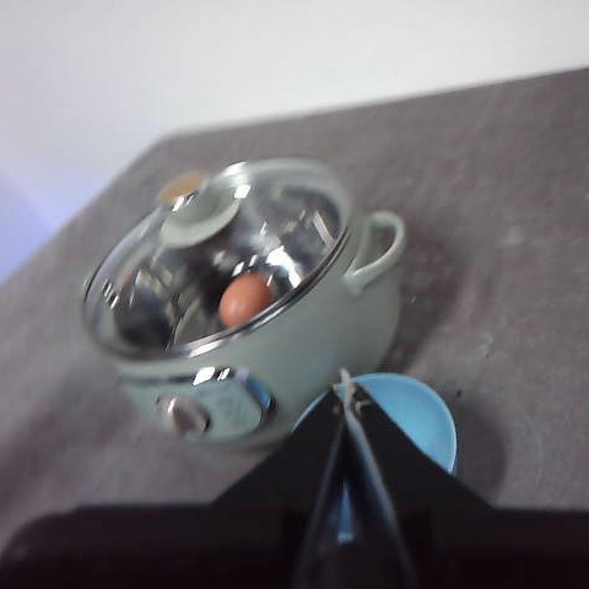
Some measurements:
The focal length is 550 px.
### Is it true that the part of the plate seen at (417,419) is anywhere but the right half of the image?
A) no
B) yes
A

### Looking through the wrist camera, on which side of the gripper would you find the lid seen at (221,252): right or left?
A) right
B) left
B

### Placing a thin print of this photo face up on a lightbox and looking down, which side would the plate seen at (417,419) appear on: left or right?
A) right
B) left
A

